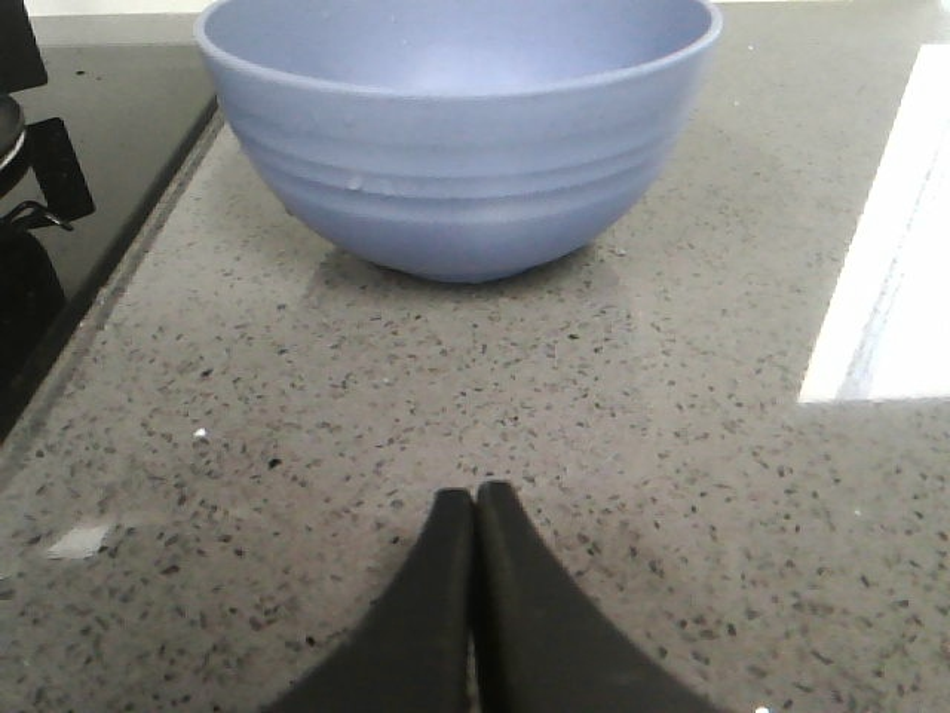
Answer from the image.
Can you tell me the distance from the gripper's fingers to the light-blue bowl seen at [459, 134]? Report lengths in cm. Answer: 9.4
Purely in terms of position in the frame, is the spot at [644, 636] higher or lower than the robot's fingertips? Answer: lower
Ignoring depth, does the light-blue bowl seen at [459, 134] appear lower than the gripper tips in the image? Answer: no
